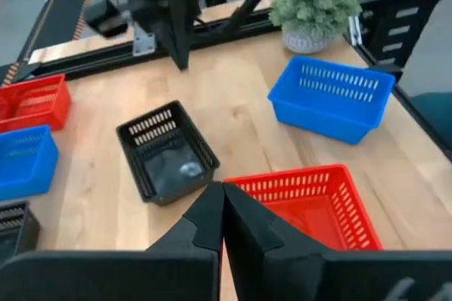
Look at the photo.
Operator: Which side would I find the black basket located at (x=171, y=159) on relative to my fingers, left or right?
Robot: left
Operator: Should the TCP slide left or right to align with the blue basket located at (x=328, y=96)?
Robot: right
Operator: Determine if the end effector, advanced 20 centimeters along its pointing direction, would still be short of the blue basket located at (x=328, y=96). (Y/N)
Robot: Y
Operator: How far does the hand have to reach forward to get level with the black basket located at (x=171, y=159)?
Robot: approximately 32.7 centimeters
